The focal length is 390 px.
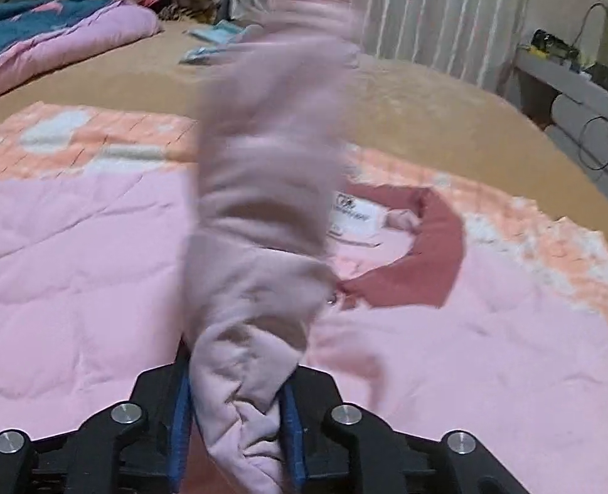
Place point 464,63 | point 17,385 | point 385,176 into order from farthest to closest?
point 464,63 → point 385,176 → point 17,385

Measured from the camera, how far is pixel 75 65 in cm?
75.5

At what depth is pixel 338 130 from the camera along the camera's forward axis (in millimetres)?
105

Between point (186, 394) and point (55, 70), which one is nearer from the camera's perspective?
point (186, 394)

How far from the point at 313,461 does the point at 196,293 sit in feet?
0.169

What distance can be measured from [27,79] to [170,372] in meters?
0.881

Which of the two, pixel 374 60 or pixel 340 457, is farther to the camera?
pixel 374 60

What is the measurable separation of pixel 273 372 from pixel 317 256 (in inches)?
1.29

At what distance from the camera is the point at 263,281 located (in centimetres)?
9.5

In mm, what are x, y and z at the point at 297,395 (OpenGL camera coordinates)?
(-1, -36, -89)

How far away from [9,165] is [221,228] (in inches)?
17.13

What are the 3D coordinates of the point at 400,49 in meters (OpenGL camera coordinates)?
(0.681, 1.269, -2.241)

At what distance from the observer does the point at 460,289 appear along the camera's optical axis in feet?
0.968

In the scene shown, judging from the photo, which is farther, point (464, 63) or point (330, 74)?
point (464, 63)

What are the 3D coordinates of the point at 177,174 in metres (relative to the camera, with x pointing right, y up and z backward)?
(-0.122, 0.071, -0.355)

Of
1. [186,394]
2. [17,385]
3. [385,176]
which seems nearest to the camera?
[186,394]

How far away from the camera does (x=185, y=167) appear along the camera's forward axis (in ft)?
1.348

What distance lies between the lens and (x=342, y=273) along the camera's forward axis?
29.3cm

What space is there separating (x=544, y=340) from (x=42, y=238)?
0.404 m

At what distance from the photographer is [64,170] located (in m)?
0.372

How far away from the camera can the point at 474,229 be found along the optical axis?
407 millimetres

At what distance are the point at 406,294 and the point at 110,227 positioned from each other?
233 millimetres

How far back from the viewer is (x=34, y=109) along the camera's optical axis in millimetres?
493
